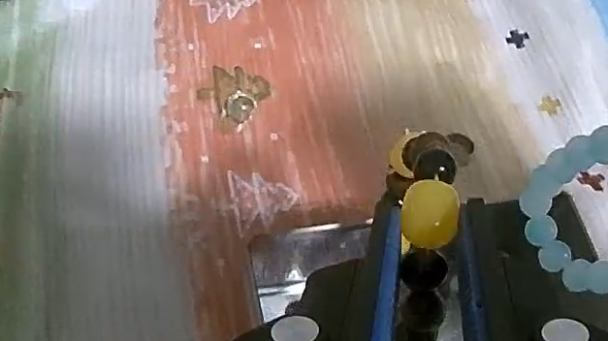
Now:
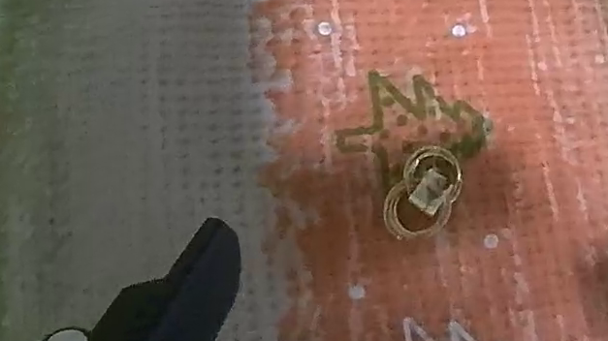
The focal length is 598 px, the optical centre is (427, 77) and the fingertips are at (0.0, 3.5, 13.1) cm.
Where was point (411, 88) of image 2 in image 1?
[233, 71]
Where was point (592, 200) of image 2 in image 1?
[330, 120]
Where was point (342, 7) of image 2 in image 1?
[200, 37]
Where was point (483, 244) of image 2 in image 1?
[269, 138]
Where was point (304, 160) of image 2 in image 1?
[180, 103]
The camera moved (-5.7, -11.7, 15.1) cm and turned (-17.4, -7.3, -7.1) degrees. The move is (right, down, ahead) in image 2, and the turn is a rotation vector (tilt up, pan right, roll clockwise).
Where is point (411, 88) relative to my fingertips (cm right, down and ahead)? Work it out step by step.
Same point in image 1: (233, 71)
Lens distortion: small
Without the rotation = (233, 71) rotated by (17.4, 7.3, 7.1) degrees = (320, -134)
Disparity in y = -134 - 88 = -222 px
Pixels from centre = -134 - 77 = -211 px
Depth = (focal length * move down - pixels from centre * move ahead) / disparity = (598 * (-11.7) - (-211) * 15.1) / (-222) = (-6996.6 - (-3186.1)) / (-222) = -3810.5 / (-222) = 17.2 cm
Right of the camera = (x - centre x) * depth / focal length = (411 - 427) * 17.2 / 598 = -0.5 cm
Down from the camera = (y - centre y) * depth / focal length = (88 - 77) * 17.2 / 598 = 0.3 cm
From the fingertips = (right, down, depth) - fingertips = (-0.5, 0.3, 17.2) - (0.0, 3.5, 13.1) = (-0.5, -3.2, 4.1) cm
Between the fingers? no
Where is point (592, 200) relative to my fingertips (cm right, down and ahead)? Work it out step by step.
Same point in image 1: (330, 120)
Lens distortion: small
Without the rotation = (330, 120) rotated by (17.4, 7.3, 7.1) degrees = (413, -71)
Disparity in y = -71 - 200 = -271 px
Pixels from centre = -71 - 77 = -148 px
Depth = (focal length * move down - pixels from centre * move ahead) / disparity = (598 * (-11.7) - (-148) * 15.1) / (-271) = (-6996.6 - (-2234.8)) / (-271) = -4761.8 / (-271) = 17.6 cm
Right of the camera: about 5.1 cm
Down from the camera: about 3.8 cm
From the fingertips = (right, down, depth) - fingertips = (5.1, 3.8, 17.6) - (0.0, 3.5, 13.1) = (5.1, 0.3, 4.5) cm
Between the fingers? no
